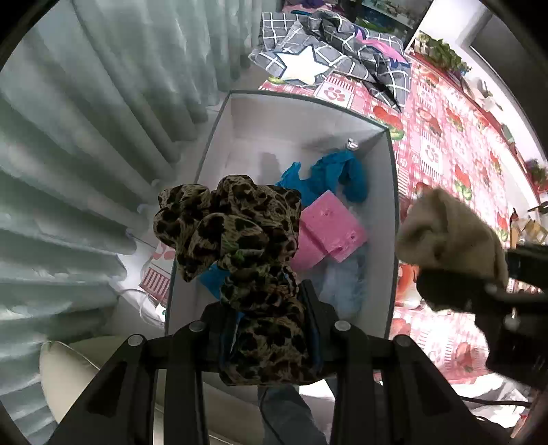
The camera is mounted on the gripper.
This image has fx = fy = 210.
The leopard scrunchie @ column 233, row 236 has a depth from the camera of nine centimetres.
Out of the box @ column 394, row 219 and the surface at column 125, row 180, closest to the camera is the box @ column 394, row 219.
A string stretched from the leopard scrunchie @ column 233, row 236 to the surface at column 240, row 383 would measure six centimetres.
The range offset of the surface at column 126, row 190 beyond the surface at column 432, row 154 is twenty-nine centimetres.
